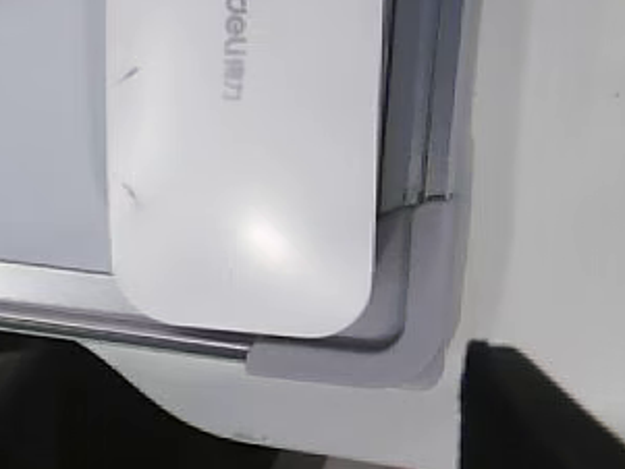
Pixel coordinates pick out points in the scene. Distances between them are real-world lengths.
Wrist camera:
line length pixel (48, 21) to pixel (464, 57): 4.2 in
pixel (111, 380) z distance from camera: 11.6 in
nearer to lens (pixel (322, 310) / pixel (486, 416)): pixel (486, 416)
